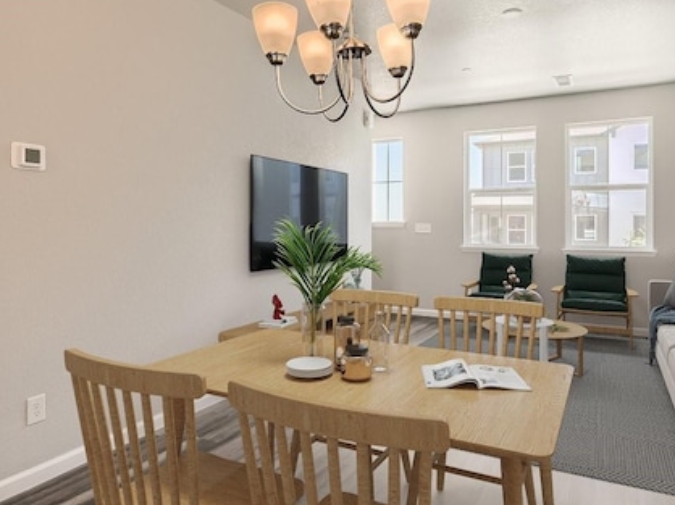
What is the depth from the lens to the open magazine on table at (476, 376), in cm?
166.6
